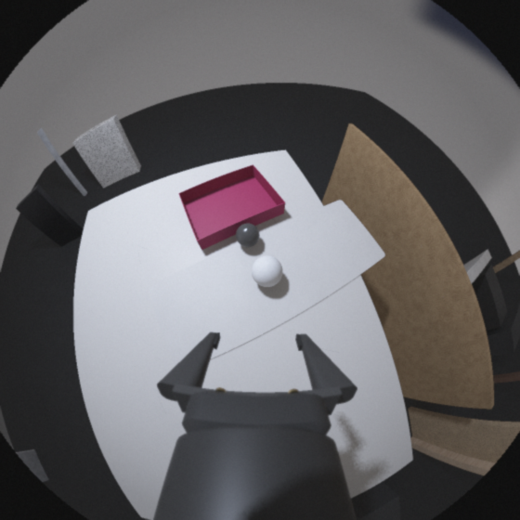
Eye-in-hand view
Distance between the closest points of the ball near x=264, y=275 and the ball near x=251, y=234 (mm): 41 mm
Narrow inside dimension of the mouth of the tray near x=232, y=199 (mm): 180 mm
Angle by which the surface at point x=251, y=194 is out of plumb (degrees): 90°
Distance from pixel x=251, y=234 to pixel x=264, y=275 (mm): 103 mm
